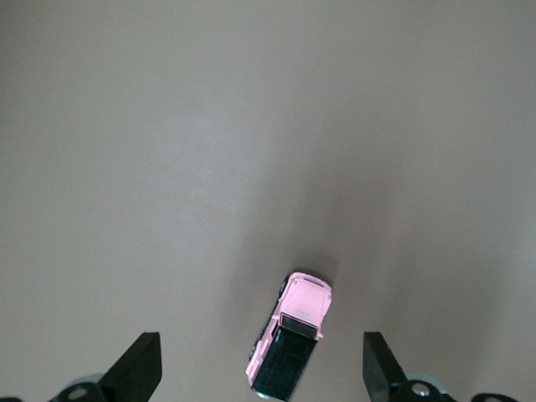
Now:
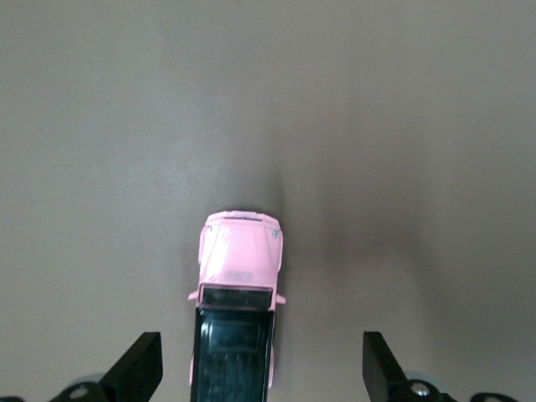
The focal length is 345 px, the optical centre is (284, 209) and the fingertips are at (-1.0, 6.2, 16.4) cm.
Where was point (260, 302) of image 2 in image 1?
[310, 333]
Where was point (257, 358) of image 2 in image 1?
[300, 363]
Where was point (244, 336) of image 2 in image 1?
[297, 349]
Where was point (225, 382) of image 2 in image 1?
[278, 370]
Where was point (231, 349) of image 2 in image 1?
[288, 353]
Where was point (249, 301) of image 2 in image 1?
[304, 330]
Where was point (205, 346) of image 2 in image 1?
[274, 347]
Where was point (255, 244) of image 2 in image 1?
[316, 299]
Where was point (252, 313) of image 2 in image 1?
[304, 337]
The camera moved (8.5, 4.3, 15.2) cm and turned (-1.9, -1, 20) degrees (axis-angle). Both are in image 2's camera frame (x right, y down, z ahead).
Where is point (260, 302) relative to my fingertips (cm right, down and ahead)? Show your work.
Match in image 1: (310, 333)
Lens distortion: small
Without the rotation = (310, 333) rotated by (1.9, 1, -20) degrees = (354, 304)
Parallax in x = 354 - 260 = 94 px
Pixels from centre = 354 - 284 = 70 px
Depth = (focal length × move right - pixels from centre × move ahead) / parallax = (345 × 8.5 - 70 × 15.2) / 94 = (2932.5 - 1064) / 94 = 1868.5 / 94 = 19.9 cm
Right of the camera = (x - centre x) × depth / focal length = (260 - 284) × 19.9 / 345 = -1.4 cm
Down from the camera = (y - centre y) × depth / focal length = (302 - 209) × 19.9 / 345 = 5.4 cm
Offset = (right, down, depth) - fingertips = (-1.4, 5.4, 19.9) - (-1.0, 6.2, 16.4) = (-0.4, -0.8, 3.5) cm
Would the fingertips close on that exact spot? no
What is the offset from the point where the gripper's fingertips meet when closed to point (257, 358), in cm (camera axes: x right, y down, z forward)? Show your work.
Match in image 1: (300, 363)
Lens distortion: small
Without the rotation = (300, 363) rotated by (1.9, 1, -20) degrees = (355, 334)
Parallax in x = 355 - 257 = 98 px
Pixels from centre = 355 - 284 = 71 px
Depth = (focal length × move right - pixels from centre × move ahead) / parallax = (345 × 8.5 - 71 × 15.2) / 98 = (2932.5 - 1079.2) / 98 = 1853.3 / 98 = 18.9 cm
Right of the camera = (x - centre x) × depth / focal length = (257 - 284) × 18.9 / 345 = -1.5 cm
Down from the camera = (y - centre y) × depth / focal length = (358 - 209) × 18.9 / 345 = 8.2 cm
Offset = (right, down, depth) - fingertips = (-1.5, 8.2, 18.9) - (-1.0, 6.2, 16.4) = (-0.5, 2.0, 2.5) cm
Would the fingertips close on that exact spot? no
